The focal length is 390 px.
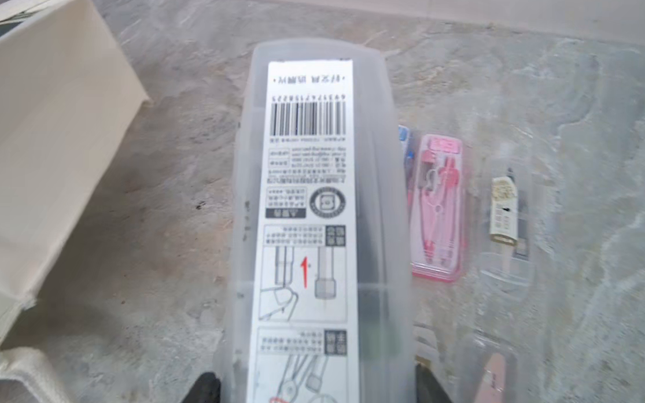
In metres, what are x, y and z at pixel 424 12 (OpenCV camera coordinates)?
(0.152, -0.265, 0.563)

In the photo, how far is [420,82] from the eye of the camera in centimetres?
47.3

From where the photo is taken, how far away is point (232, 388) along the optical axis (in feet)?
0.272

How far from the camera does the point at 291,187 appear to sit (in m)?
0.093

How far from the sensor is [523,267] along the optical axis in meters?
0.345

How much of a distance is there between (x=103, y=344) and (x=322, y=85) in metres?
0.316

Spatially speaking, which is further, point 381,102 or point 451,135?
point 451,135

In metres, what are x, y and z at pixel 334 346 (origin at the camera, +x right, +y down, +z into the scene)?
(0.002, 0.028, 0.085)

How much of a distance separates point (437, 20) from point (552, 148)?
24.6 centimetres

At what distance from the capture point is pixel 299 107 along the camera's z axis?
0.328 feet

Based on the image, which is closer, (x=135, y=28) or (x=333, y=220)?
(x=333, y=220)

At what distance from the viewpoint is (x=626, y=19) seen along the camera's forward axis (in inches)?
19.57

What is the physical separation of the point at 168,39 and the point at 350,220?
1.857ft

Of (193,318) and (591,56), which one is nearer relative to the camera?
(193,318)

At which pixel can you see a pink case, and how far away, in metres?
(435, 206), 0.366 metres

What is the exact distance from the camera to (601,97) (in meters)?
0.448

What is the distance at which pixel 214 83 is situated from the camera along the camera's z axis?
0.491 metres

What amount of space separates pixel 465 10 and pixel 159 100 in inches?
17.44
